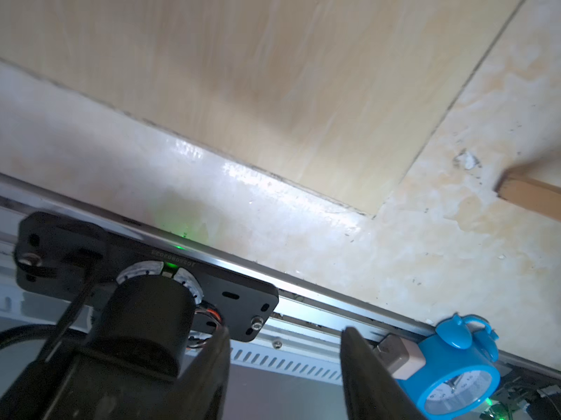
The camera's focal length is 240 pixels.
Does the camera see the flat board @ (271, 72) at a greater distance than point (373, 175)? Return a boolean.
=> False
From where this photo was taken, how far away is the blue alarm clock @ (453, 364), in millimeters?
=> Estimated at 261 mm.
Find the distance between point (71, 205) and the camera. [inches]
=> 6.7 in or so.
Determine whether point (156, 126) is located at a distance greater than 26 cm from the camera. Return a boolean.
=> False
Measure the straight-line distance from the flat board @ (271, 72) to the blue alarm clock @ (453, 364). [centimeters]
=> Close to 33.2 cm.
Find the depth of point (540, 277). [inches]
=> Roughly 10.1 in.
